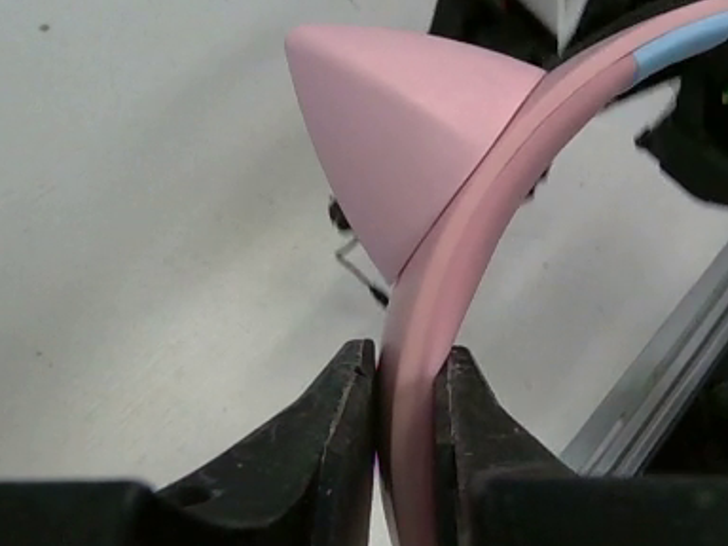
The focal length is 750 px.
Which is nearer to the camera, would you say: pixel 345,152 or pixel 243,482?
Closer: pixel 243,482
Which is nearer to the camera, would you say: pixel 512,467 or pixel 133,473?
Closer: pixel 512,467
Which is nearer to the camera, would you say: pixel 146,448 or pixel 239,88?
Closer: pixel 146,448
